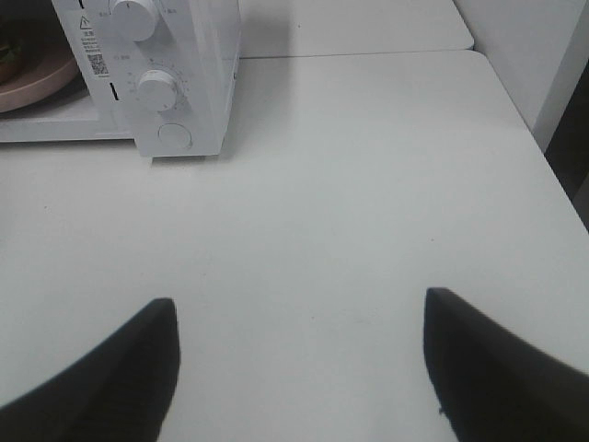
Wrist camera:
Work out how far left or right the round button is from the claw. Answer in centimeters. left by 11.8
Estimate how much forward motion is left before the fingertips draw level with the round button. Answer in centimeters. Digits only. 38.6
